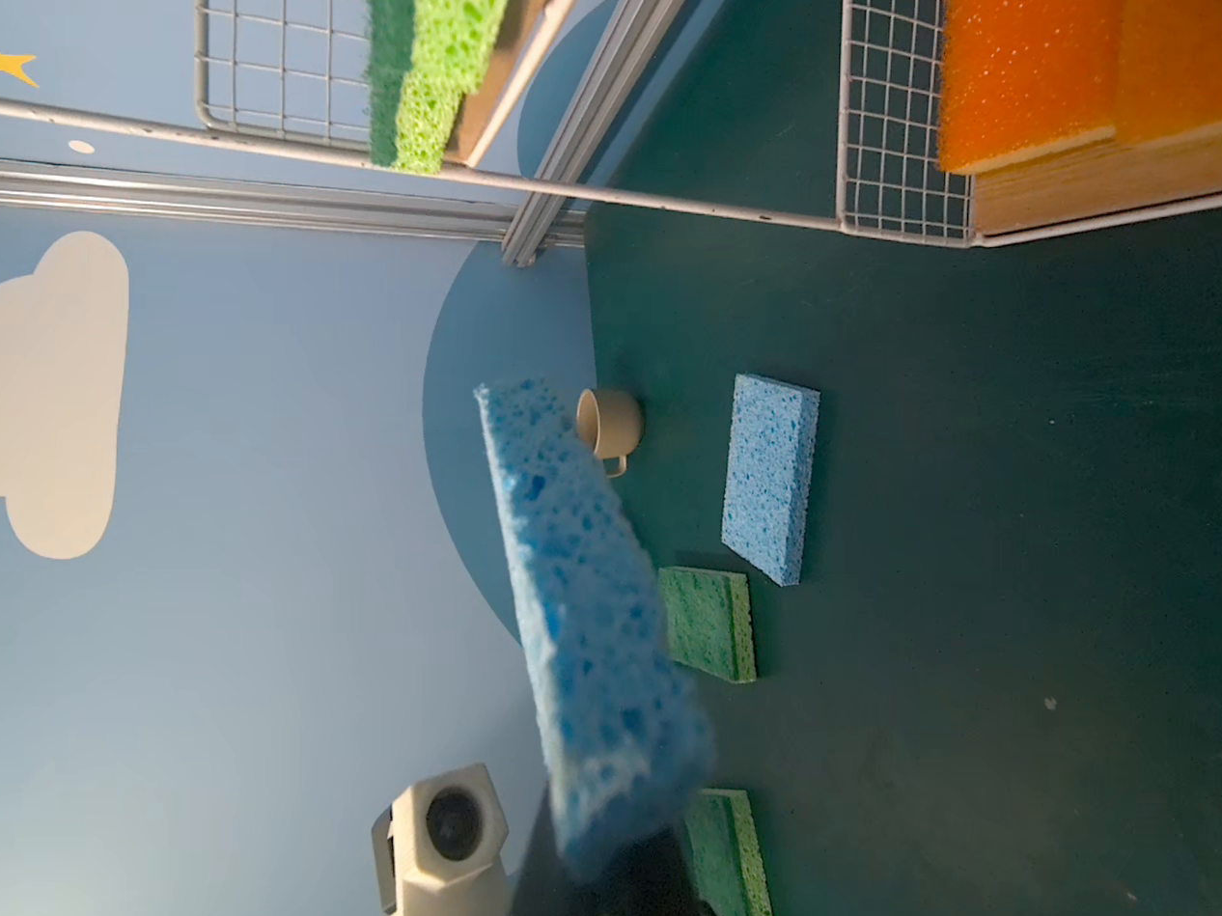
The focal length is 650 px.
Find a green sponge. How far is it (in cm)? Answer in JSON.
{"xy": [718, 823], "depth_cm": 48.7}
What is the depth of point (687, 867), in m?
0.071
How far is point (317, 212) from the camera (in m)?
0.747
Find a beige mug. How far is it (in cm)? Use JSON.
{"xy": [609, 418], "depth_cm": 63.5}
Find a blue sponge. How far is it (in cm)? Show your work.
Pixel: (776, 409)
Edges: (758, 568), (778, 381)
Size in the image = √((778 - 758)² + (568 - 381)²) = 188 px
True size ≈ 12.0 cm
Distance from the camera = focal length · true size / size in the image = 650 · 12.0 / 188 = 41.5 cm
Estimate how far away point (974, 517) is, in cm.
30.6
